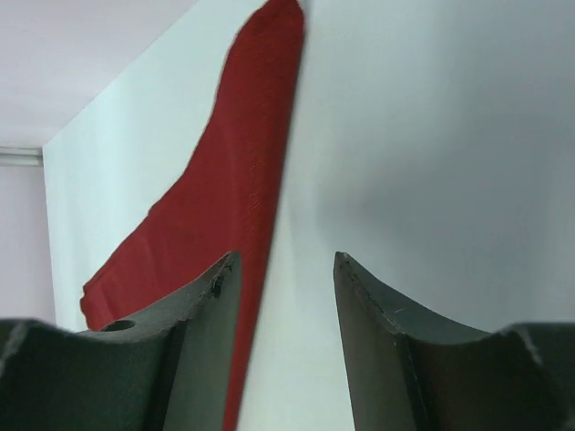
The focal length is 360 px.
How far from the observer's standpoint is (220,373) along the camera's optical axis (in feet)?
0.344

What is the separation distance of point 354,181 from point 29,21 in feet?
0.898

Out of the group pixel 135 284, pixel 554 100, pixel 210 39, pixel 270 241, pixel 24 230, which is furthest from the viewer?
pixel 24 230

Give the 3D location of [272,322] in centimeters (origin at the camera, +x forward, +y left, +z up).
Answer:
(20.6, 0.9, -6.2)

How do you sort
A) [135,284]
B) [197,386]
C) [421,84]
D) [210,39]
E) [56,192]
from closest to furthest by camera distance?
[197,386]
[421,84]
[210,39]
[135,284]
[56,192]

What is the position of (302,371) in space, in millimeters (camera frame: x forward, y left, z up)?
(190, -8, -84)

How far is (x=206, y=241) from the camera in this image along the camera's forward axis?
0.250 meters

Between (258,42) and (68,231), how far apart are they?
503 mm

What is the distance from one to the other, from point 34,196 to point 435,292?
77.4 cm

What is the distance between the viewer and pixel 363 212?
157mm

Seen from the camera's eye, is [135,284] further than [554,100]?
Yes

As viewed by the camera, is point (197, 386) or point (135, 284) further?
point (135, 284)

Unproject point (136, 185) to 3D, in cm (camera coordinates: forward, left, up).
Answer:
(34.2, 14.5, 2.9)

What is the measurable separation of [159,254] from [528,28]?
288mm

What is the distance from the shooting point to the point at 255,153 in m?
0.193

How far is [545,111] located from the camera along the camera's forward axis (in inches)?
4.23

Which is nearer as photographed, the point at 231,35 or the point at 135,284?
the point at 231,35

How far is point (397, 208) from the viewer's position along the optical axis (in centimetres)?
14.5

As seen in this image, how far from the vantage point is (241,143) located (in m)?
0.201

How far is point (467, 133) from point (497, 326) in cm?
6.8

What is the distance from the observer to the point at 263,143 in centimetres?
18.7

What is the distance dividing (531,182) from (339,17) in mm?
108

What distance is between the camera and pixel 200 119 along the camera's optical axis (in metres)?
0.251
